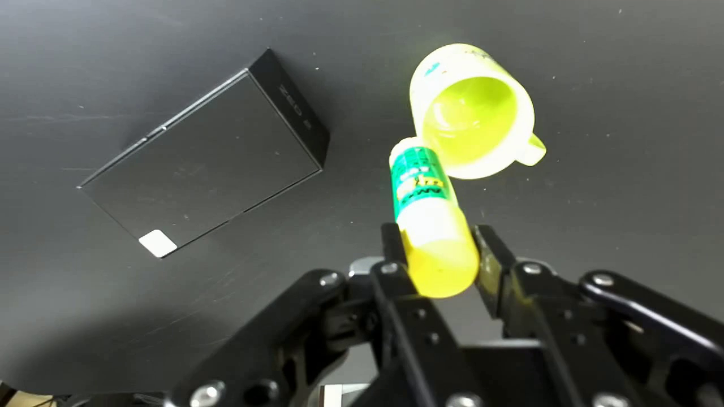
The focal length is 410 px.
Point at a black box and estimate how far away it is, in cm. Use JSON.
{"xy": [209, 158], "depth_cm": 35.5}
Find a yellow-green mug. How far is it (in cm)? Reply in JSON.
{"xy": [472, 121], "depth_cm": 39.1}
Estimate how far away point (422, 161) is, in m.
0.21
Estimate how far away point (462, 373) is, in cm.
7.6
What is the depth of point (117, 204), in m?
0.38
